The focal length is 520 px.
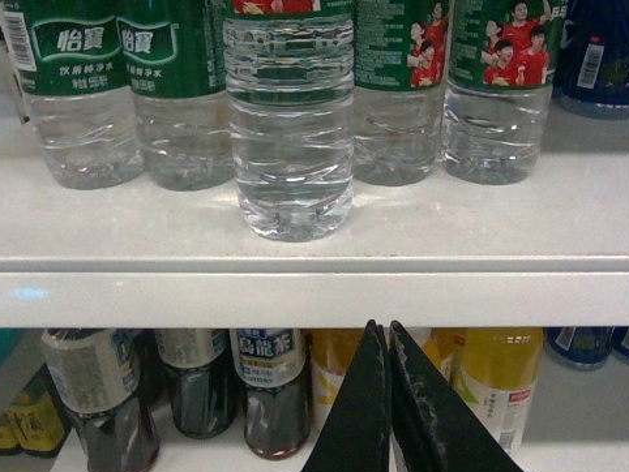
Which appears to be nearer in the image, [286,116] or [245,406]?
[286,116]

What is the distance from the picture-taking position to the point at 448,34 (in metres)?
0.301

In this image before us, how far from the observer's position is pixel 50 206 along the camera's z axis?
0.320m

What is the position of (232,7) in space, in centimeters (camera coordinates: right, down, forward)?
(-3.4, -9.6, 21.7)

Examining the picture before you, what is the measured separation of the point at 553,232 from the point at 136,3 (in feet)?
0.839

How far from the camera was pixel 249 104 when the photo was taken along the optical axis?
0.239 m

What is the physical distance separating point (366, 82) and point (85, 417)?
1.145 ft

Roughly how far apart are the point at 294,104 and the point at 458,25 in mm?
127

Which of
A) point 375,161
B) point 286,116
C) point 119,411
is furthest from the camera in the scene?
point 119,411

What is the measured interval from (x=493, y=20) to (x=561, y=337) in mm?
429

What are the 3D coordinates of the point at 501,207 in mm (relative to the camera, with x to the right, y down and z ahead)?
(112, -17, 308)

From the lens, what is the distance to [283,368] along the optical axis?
0.443 metres

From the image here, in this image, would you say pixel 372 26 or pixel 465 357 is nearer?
pixel 372 26

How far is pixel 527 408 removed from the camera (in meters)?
0.454

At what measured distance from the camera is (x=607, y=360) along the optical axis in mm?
603

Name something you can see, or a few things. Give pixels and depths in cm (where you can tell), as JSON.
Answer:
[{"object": "water bottle", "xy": [290, 91]}, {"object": "shelf", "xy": [324, 245], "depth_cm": 27.6}]

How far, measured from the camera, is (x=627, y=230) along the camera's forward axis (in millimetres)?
284

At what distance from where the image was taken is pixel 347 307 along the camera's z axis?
0.265 m
